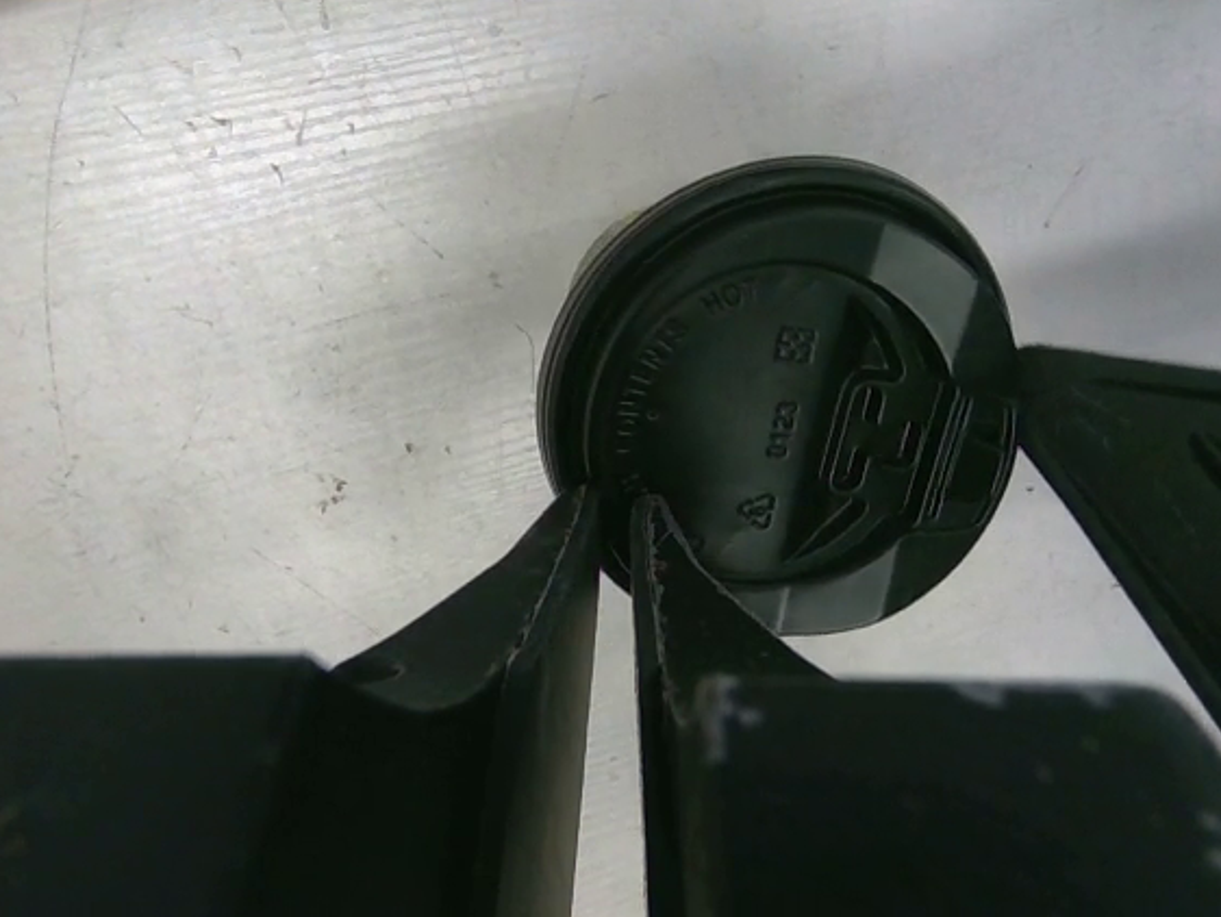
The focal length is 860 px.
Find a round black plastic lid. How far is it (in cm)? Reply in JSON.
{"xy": [781, 357], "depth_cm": 14.7}
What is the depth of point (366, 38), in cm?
22.2
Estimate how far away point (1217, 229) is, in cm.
28.4
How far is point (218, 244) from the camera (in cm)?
23.0
